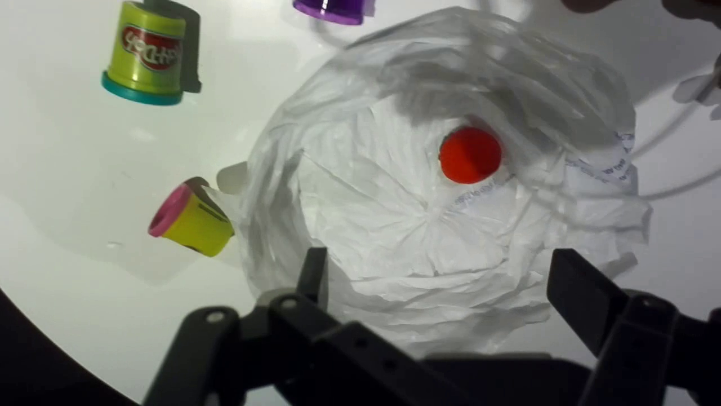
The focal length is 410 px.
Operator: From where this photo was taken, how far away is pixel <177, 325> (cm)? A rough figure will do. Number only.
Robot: 48
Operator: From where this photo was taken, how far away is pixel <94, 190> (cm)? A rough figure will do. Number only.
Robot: 37
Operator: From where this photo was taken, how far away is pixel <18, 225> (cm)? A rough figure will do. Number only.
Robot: 40
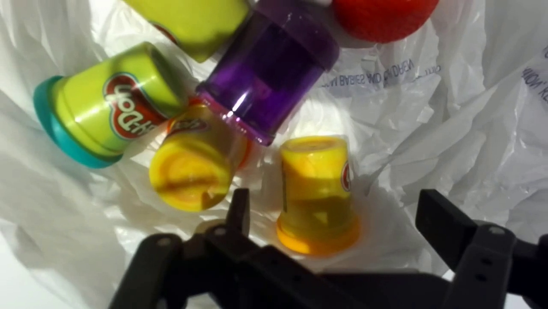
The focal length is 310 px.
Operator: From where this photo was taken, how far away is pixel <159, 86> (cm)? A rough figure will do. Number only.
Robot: 14
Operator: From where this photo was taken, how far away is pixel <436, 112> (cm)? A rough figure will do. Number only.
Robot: 17
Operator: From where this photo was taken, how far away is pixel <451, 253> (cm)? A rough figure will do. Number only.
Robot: 13
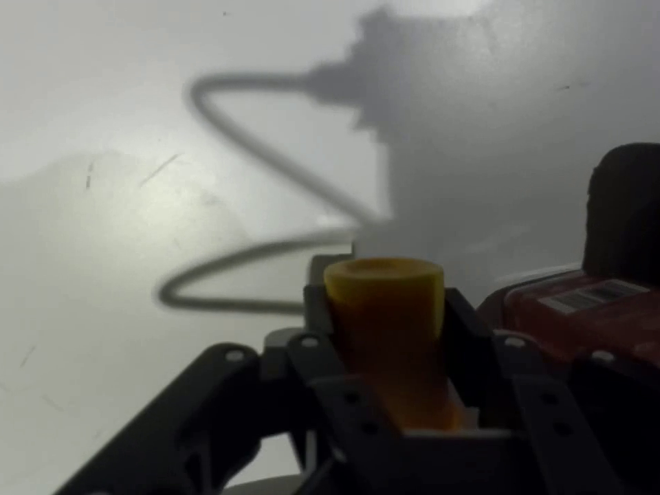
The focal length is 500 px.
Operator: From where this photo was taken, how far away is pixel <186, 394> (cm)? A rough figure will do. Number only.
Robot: 10
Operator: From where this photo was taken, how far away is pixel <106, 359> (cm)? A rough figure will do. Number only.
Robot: 21
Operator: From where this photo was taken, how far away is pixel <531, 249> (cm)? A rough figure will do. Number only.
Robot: 21
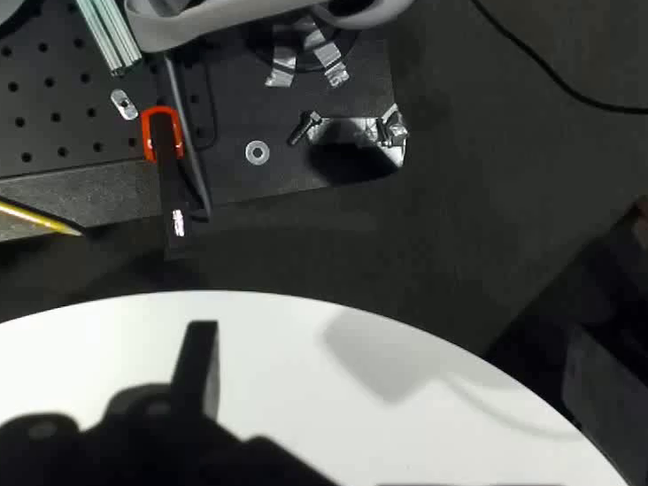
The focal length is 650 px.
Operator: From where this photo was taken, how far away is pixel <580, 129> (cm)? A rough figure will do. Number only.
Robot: 136
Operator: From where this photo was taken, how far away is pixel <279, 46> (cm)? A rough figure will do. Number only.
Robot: 51
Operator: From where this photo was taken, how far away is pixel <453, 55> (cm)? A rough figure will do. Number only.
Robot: 130
